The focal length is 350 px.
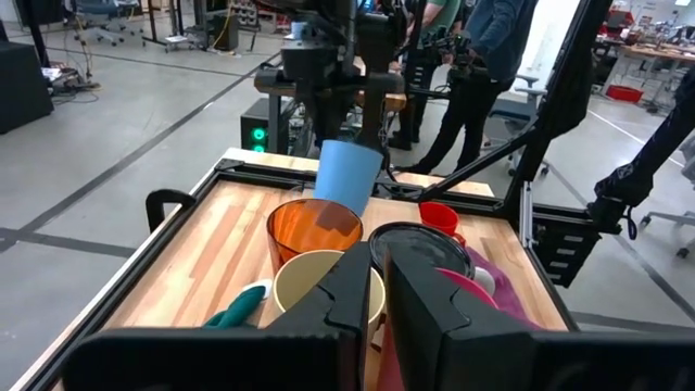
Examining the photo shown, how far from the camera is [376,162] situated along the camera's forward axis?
41.9 cm

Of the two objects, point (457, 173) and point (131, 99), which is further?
point (131, 99)

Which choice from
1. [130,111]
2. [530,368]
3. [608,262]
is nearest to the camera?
[530,368]

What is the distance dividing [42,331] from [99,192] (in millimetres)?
1051

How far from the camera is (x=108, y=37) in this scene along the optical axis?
5.19 m

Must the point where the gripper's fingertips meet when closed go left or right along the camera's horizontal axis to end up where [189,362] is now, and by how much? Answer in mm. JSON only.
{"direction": "left", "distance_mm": 26}

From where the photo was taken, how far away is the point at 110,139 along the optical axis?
9.212 feet

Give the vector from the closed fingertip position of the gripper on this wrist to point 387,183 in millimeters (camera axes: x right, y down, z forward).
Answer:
(82, -57, 765)

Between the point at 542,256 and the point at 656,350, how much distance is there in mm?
1010

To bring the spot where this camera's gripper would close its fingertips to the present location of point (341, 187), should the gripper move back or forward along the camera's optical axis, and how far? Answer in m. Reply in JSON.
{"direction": "forward", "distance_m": 0.296}

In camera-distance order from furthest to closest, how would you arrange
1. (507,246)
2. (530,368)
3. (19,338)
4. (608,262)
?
1. (608,262)
2. (19,338)
3. (507,246)
4. (530,368)

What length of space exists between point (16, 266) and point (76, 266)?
9.79 inches

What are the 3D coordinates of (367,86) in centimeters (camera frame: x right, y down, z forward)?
(2.2, -13.6, 42.8)

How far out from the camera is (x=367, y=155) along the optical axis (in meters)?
0.41

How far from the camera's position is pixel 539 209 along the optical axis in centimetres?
90.4

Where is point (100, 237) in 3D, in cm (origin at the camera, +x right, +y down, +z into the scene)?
(-133.4, 20.8, 186.6)

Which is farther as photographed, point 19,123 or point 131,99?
point 131,99

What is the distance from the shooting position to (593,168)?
11.050 feet

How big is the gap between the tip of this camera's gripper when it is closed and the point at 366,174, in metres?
0.31

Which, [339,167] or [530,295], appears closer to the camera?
[339,167]

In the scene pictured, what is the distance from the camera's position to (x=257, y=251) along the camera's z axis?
2.179ft

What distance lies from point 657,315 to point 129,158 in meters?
3.51

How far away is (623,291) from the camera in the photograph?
201.2cm

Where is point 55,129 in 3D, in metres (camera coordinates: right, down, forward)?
(-2.370, -0.554, 2.807)

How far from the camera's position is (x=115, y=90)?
146.49 inches

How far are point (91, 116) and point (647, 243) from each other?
15.062ft

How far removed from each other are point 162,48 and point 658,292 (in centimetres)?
650.7
